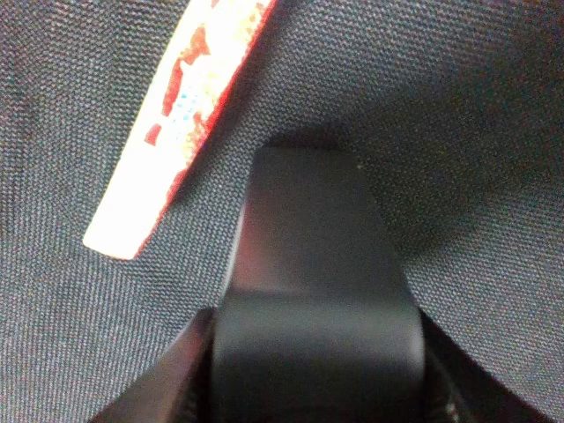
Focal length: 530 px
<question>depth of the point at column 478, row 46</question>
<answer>around 16 centimeters</answer>
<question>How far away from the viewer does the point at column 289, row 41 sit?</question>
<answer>around 16 centimeters</answer>
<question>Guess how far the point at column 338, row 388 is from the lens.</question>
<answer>around 9 centimeters</answer>
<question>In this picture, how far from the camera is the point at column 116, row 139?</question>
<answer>around 18 centimeters</answer>
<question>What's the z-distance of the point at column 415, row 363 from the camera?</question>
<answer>around 9 centimeters</answer>
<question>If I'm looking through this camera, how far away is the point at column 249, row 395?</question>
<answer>around 9 centimeters</answer>
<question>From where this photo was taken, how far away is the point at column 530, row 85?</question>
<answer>around 17 centimeters</answer>
